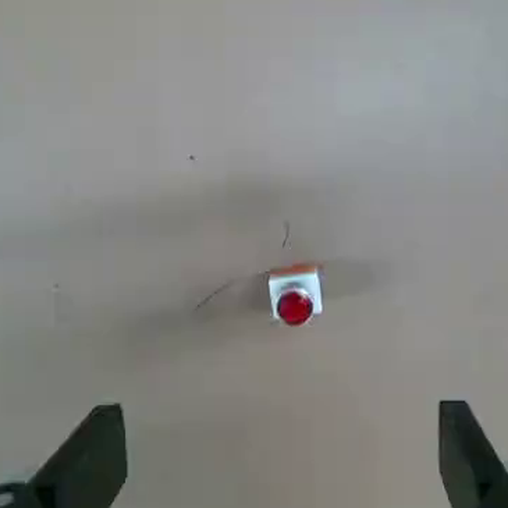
Q1. width of the red button switch at (294, 297)?
A1. 0.024 m.

